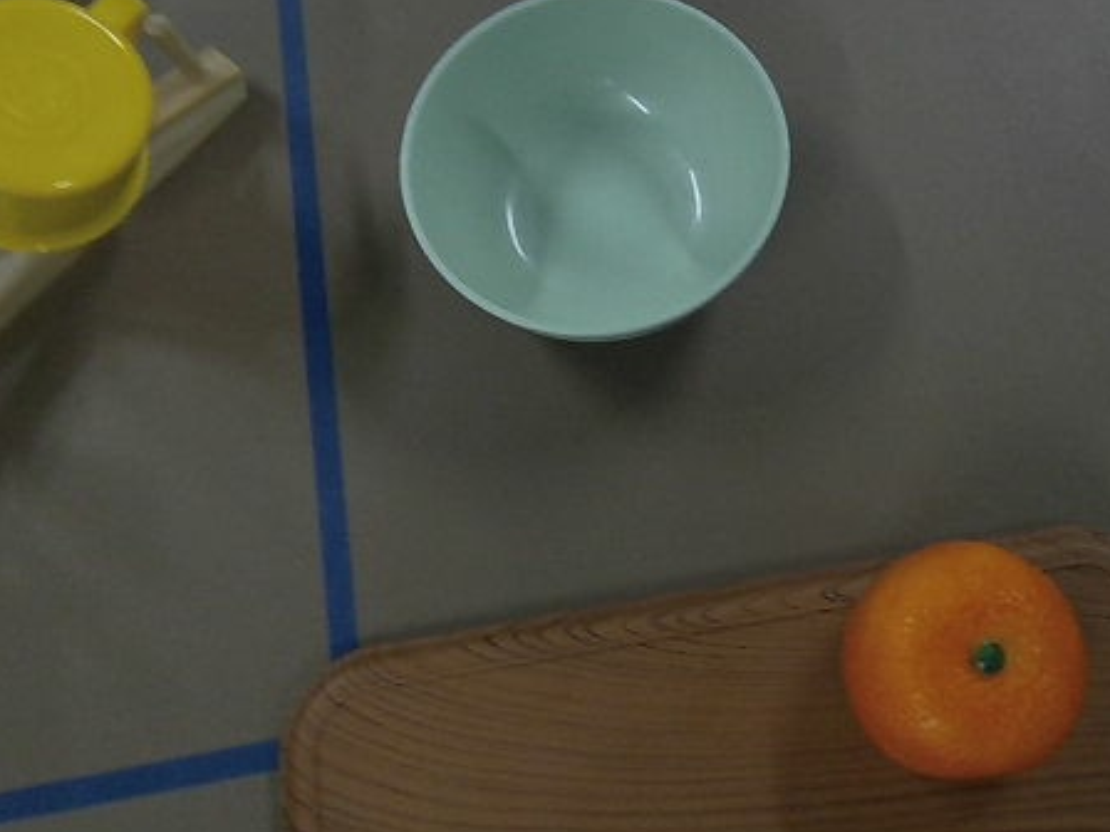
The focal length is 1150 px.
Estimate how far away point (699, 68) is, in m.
0.434
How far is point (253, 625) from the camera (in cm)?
41.1
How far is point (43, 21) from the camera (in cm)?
36.4
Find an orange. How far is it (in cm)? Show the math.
Location: (967, 664)
Edge pixels: (843, 659), (1086, 659)
Apparent size = 1086 - 843 = 243 px
Real size: about 7.3 cm
Distance from the camera = focal length * real size / apparent size = 1150 * 7.3 / 243 = 34.5 cm
